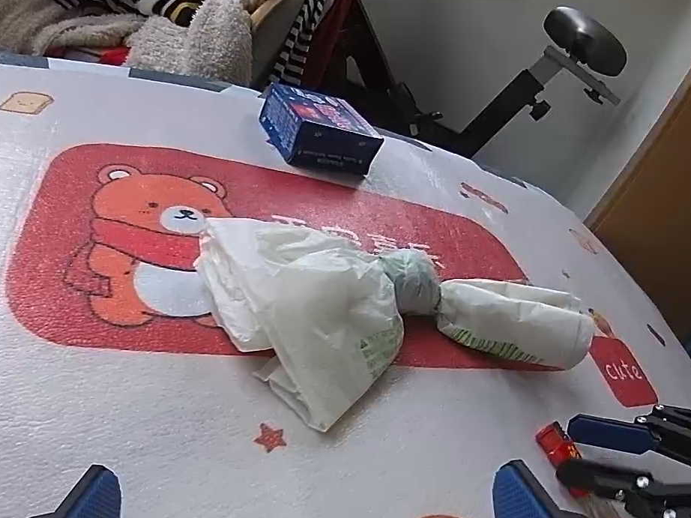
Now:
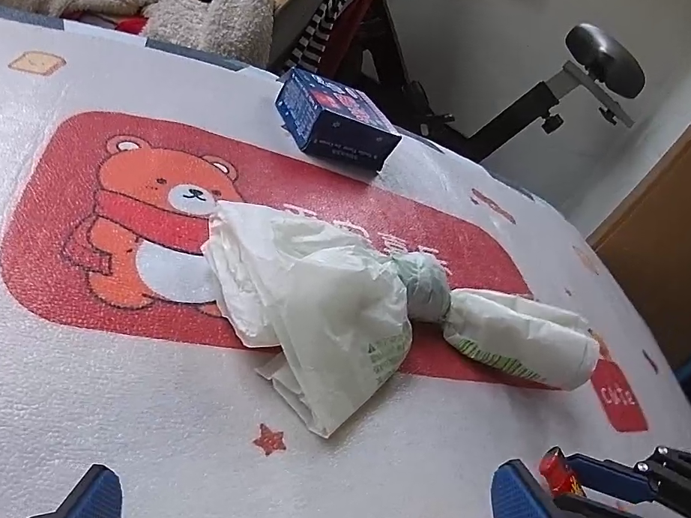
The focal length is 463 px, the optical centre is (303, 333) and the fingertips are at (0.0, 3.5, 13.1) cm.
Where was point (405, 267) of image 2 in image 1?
[392, 264]
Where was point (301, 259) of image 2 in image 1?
[287, 265]
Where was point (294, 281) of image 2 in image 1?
[280, 286]
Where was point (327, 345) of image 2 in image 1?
[317, 344]
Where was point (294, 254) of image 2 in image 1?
[280, 261]
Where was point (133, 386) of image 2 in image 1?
[139, 397]
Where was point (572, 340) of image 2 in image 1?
[565, 319]
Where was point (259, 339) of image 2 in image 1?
[252, 343]
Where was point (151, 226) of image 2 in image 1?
[145, 247]
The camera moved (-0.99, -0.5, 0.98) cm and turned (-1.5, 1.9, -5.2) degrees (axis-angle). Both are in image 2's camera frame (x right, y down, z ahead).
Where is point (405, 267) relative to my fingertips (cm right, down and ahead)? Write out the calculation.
In image 1: (392, 264)
Lens distortion: small
With the camera's turn undone = (392, 264) rotated by (1.5, -1.9, 5.2) degrees = (383, 260)
Shift in x = 383 − 405 = -22 px
Pixels from centre = 383 − 303 = 80 px
Depth = (focal length × move right − pixels from centre × move ahead) / shift = (463 × (-0.99) − 80 × 0.98) / (-22) = (-458.37 − 78.4) / (-22) = -536.77 / (-22) = 24.4 cm
Right of the camera ≈ 5.5 cm
Down from the camera ≈ -3.6 cm
Offset = (right, down, depth) − fingertips = (5.5, -3.6, 24.4) − (0.0, 3.5, 13.1) = (5.5, -7.1, 11.3) cm
If I closed now, would that point be between the fingertips? no
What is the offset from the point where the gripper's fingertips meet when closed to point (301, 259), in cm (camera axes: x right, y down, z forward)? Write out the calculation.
In image 1: (287, 265)
Lens distortion: small
With the camera's turn undone = (287, 265) rotated by (1.5, -1.9, 5.2) degrees = (278, 251)
Shift in x = 278 − 301 = -23 px
Pixels from centre = 278 − 303 = -25 px
Depth = (focal length × move right − pixels from centre × move ahead) / shift = (463 × (-0.99) − (-25) × 0.98) / (-23) = (-458.37 − (-24.5)) / (-23) = -433.87 / (-23) = 18.9 cm
Right of the camera = (x − centre x) × depth / focal length = (301 − 303) × 18.9 / 463 = -0.1 cm
Down from the camera = (y − centre y) × depth / focal length = (259 − 333) × 18.9 / 463 = -3.0 cm
Offset = (right, down, depth) − fingertips = (-0.1, -3.0, 18.9) − (0.0, 3.5, 13.1) = (-0.1, -6.5, 5.8) cm
If I closed now, would that point be between the fingertips? no
